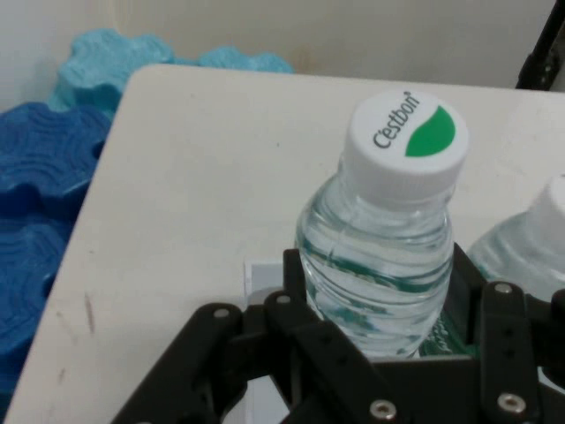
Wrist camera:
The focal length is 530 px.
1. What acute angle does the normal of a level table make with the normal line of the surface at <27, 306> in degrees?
4
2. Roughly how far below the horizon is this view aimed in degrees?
51
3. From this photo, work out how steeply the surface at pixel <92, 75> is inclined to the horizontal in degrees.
10
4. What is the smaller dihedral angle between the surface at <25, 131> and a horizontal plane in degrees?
1
